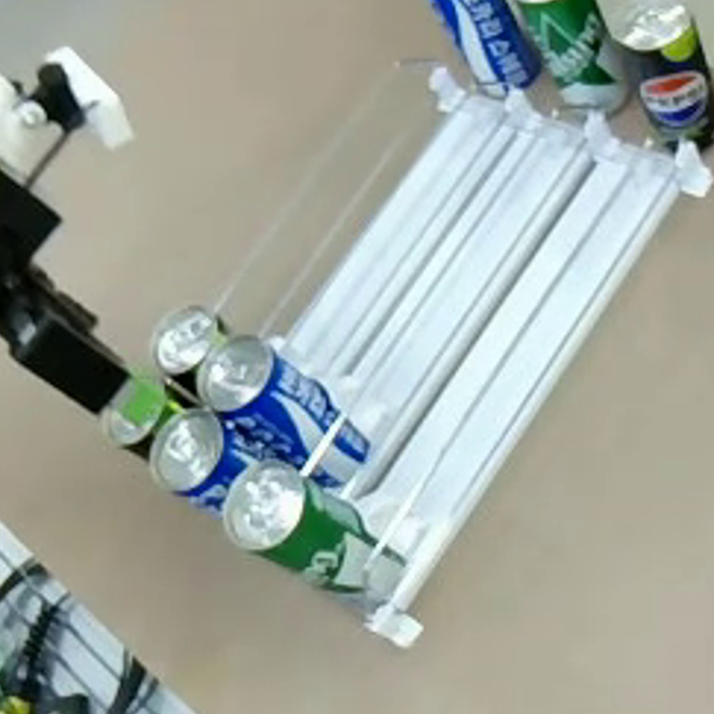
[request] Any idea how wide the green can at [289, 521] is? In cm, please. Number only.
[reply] 4.6
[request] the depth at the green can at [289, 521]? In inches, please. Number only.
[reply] 22.4
